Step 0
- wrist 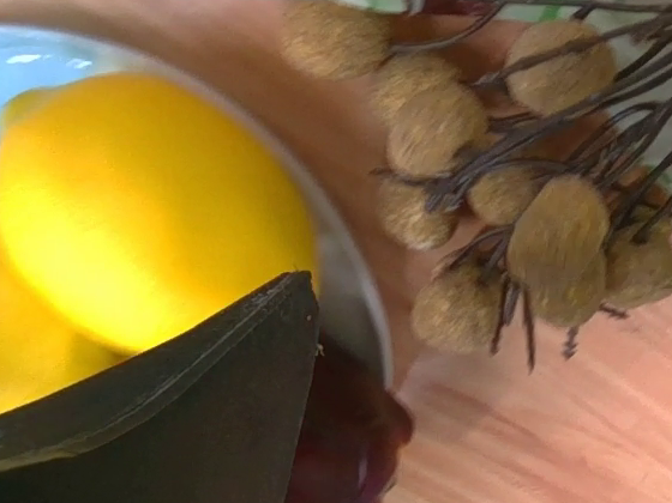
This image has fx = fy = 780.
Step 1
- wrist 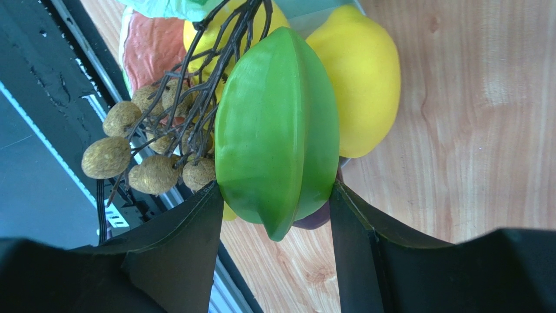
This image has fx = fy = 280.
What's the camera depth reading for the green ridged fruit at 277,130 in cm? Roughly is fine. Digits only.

11

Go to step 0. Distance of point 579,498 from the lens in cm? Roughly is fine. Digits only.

29

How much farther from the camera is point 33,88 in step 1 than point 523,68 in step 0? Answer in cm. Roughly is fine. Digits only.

14

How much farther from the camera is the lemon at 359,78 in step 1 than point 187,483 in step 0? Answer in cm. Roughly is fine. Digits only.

5

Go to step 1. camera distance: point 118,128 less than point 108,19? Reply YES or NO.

YES.

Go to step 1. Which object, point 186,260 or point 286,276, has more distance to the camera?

point 286,276

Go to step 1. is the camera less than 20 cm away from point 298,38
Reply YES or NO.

YES.

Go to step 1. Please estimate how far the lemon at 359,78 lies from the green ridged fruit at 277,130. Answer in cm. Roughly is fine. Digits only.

7

